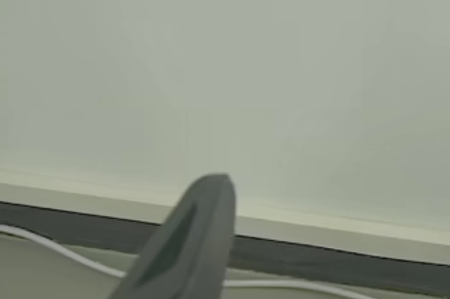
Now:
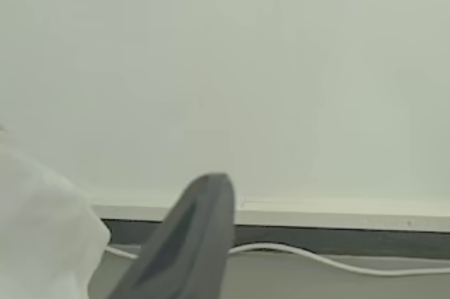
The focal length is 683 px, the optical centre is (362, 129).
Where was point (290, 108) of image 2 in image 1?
[27, 44]
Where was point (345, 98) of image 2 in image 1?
[102, 40]
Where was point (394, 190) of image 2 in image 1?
[171, 173]
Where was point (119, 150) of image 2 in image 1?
out of view
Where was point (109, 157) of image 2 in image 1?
out of view
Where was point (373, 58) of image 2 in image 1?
out of view
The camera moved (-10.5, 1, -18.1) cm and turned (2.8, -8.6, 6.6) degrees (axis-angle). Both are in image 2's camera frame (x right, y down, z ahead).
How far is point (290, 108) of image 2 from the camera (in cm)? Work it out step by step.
In image 1: (27, 44)
Lens distortion: small
Without the rotation = (27, 44) rotated by (-2.8, 8.6, -6.6) degrees = (142, 113)
Parallax in x = 142 − 290 = -148 px
Pixels from centre = 142 − 362 = -220 px
Depth = (focal length × move right − pixels from centre × move ahead) ÷ parallax = (683 × (-10.5) − (-220) × (-18.1)) ÷ (-148) = (-7171.5 − 3982) ÷ (-148) = -11153.5 ÷ (-148) = 75.4 cm
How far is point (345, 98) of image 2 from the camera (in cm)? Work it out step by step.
In image 1: (102, 40)
Lens distortion: small
Without the rotation = (102, 40) rotated by (-2.8, 8.6, -6.6) degrees = (208, 100)
Parallax in x = 208 − 345 = -137 px
Pixels from centre = 208 − 362 = -154 px
Depth = (focal length × move right − pixels from centre × move ahead) ÷ parallax = (683 × (-10.5) − (-154) × (-18.1)) ÷ (-137) = (-7171.5 − 2787.4) ÷ (-137) = -9958.9 ÷ (-137) = 72.7 cm
